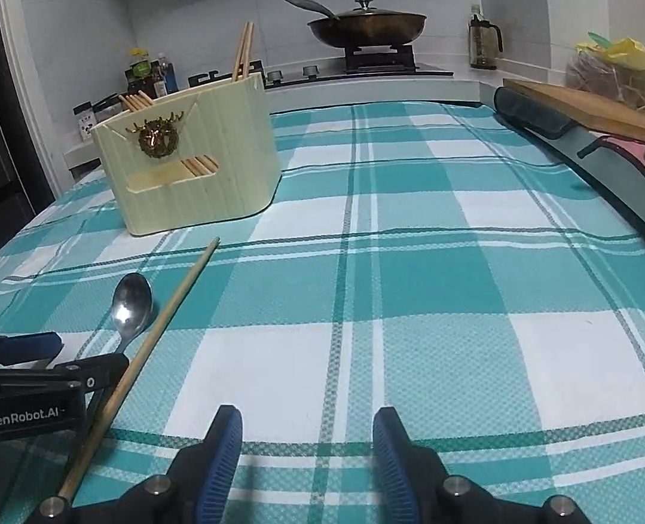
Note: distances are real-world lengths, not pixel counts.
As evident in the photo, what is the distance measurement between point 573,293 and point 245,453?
0.212 meters

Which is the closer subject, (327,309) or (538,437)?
(538,437)

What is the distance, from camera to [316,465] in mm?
133

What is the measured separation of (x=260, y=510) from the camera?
117 mm

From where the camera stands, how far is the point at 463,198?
12.41 inches

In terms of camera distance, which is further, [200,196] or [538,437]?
[200,196]

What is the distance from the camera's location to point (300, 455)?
0.137 meters

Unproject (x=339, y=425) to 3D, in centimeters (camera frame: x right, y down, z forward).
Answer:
(0.8, 7.0, 14.8)

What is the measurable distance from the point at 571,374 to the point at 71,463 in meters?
0.261

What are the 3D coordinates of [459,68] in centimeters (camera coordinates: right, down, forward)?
(42.8, -62.2, 98.4)

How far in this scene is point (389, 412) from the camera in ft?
0.380

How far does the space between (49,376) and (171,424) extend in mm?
65

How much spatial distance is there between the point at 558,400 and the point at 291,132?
0.559 metres

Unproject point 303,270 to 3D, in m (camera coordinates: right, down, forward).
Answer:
(-0.013, 0.006, 0.250)

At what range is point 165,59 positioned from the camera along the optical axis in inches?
44.36

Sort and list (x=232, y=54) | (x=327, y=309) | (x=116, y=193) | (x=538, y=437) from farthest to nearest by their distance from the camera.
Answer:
1. (x=232, y=54)
2. (x=116, y=193)
3. (x=327, y=309)
4. (x=538, y=437)

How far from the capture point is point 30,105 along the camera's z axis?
65.1 centimetres

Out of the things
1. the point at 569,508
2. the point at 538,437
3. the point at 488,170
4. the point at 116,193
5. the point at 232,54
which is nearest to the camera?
the point at 569,508

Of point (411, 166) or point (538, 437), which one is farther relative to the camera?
point (411, 166)

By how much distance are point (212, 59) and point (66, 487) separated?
1404mm

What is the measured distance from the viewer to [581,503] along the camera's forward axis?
9.4 cm

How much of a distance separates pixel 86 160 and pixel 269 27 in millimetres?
776

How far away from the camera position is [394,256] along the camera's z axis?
0.824 ft
